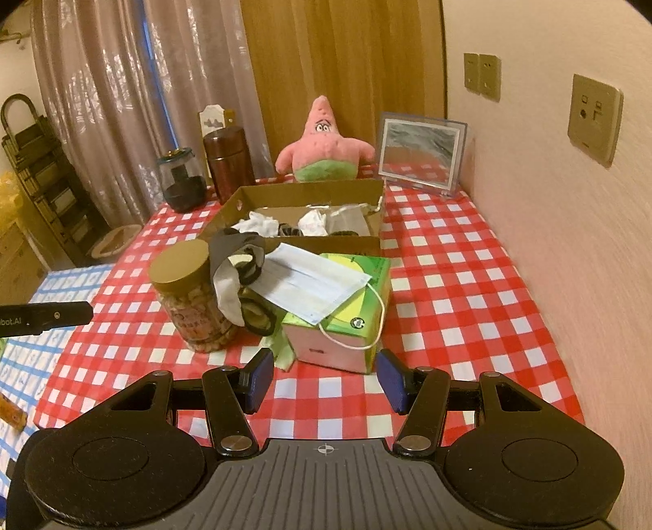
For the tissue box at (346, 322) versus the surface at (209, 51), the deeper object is the surface at (209, 51).
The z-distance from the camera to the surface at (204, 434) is 0.310m.
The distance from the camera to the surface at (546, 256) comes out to 0.352m.
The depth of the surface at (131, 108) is 1.344m.
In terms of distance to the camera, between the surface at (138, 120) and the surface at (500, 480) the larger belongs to the surface at (138, 120).
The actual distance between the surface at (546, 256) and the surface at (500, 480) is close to 0.427m.
